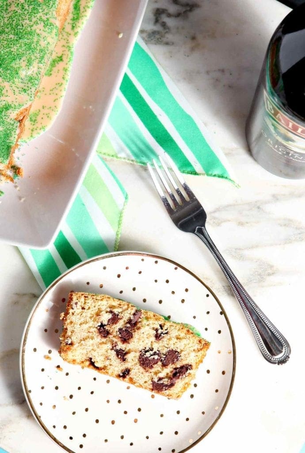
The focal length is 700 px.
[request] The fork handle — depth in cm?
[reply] 51.7 cm
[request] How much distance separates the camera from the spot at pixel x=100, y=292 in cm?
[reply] 52.1 cm
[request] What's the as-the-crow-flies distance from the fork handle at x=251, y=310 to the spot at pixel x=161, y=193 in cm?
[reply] 10.8 cm
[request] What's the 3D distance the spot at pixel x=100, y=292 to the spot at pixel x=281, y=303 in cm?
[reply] 13.5 cm
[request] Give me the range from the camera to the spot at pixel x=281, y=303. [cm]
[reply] 52.7 cm
